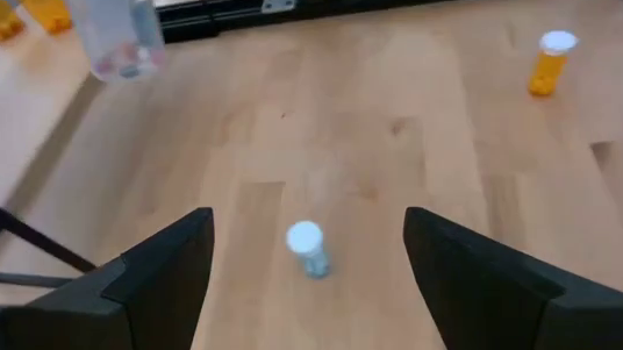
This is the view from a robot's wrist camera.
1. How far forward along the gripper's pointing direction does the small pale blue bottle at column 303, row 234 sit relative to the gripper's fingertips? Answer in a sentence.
For the fingertips to be even with the small pale blue bottle at column 303, row 234, the arm must advance 0.15m.
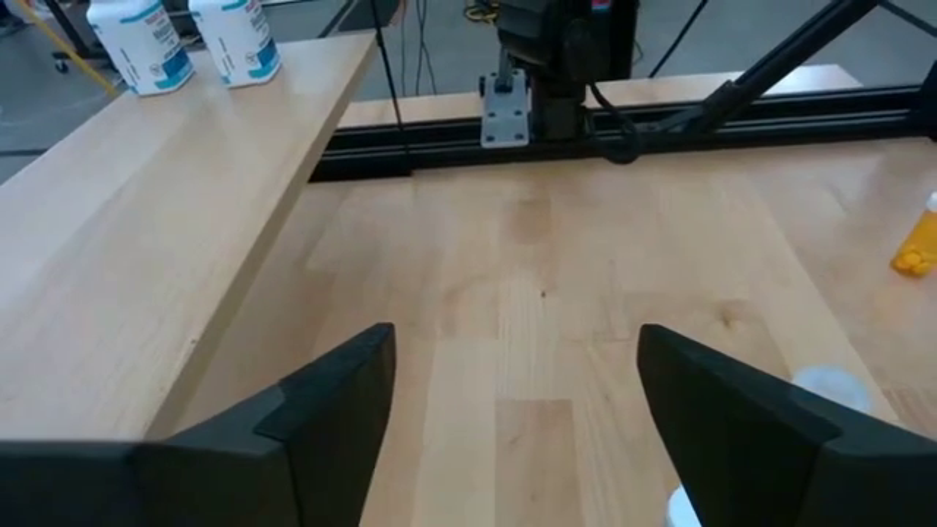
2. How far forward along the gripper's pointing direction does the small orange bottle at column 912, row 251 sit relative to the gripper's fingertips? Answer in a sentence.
For the fingertips to be even with the small orange bottle at column 912, row 251, the arm must advance 0.22m.
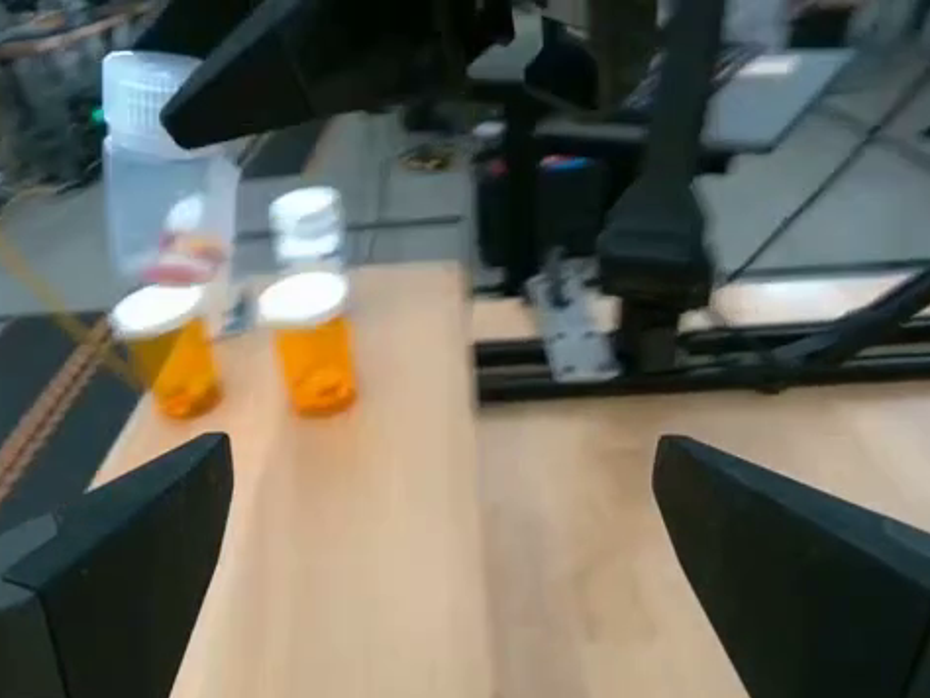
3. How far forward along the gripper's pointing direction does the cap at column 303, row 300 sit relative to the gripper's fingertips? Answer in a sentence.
For the fingertips to be even with the cap at column 303, row 300, the arm must advance 0.22m.
